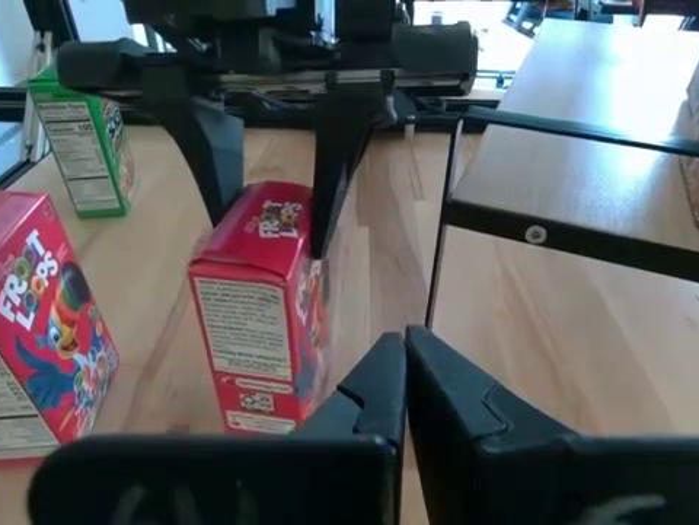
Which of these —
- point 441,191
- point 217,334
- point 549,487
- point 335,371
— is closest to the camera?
point 549,487

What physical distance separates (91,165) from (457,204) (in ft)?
1.139

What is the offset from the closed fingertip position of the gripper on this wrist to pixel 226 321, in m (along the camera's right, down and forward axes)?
(-0.065, 0.006, 0.092)

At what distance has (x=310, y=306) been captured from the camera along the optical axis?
9.02 inches

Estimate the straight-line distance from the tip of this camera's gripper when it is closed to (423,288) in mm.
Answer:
259

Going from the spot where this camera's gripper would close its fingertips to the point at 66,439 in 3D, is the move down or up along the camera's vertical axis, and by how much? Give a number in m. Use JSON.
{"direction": "down", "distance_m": 0.070}

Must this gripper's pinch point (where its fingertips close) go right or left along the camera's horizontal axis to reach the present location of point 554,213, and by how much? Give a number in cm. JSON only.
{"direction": "right", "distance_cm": 6.2}

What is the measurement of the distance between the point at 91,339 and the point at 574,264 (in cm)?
35.4

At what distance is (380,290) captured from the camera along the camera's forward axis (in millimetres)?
361

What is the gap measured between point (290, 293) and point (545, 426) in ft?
0.457

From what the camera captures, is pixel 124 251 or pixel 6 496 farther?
pixel 124 251

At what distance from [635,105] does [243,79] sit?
223 millimetres

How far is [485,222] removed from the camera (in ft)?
0.585

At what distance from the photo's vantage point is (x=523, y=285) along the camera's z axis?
1.202 ft

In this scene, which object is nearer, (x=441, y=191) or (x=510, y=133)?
(x=510, y=133)

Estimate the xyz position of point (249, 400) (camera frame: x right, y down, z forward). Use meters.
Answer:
(-0.048, 0.066, 0.229)

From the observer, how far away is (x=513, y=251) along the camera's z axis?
0.401 meters

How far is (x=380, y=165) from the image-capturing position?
52.7 cm

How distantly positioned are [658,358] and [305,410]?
0.787 feet

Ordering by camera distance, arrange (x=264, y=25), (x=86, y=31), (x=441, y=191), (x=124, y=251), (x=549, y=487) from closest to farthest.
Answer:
(x=549, y=487) → (x=264, y=25) → (x=124, y=251) → (x=441, y=191) → (x=86, y=31)

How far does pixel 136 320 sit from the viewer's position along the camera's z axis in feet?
1.086

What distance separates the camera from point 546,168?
203 mm

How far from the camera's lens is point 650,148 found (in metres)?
0.150

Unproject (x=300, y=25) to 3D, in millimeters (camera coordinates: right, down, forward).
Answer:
(-19, -94, 188)

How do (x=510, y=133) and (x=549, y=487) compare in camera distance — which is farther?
(x=510, y=133)

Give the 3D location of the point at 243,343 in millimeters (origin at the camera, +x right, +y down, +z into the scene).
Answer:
(-46, 35, 207)

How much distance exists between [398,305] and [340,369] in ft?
0.239
